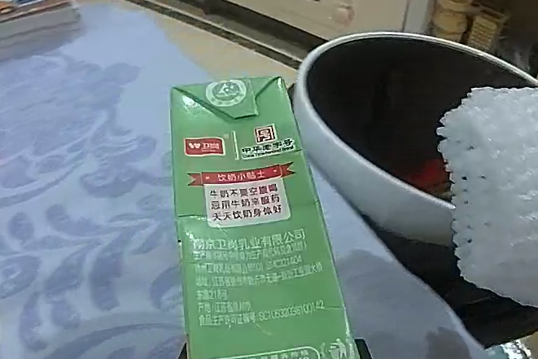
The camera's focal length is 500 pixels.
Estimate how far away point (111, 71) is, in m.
0.314
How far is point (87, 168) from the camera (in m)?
0.239
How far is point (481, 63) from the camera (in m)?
0.340
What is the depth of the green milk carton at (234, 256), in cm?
9.8
